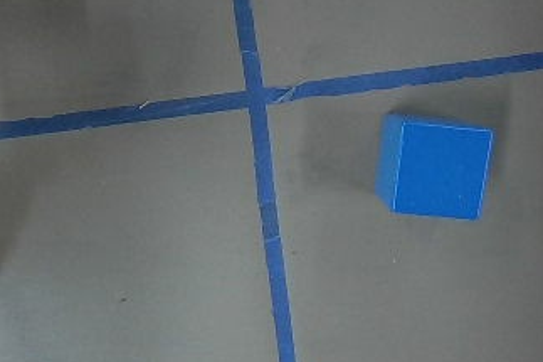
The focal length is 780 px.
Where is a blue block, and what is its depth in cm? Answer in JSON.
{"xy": [432, 160], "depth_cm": 41.2}
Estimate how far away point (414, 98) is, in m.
0.45
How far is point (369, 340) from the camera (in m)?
0.48
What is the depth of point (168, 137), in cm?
45.1
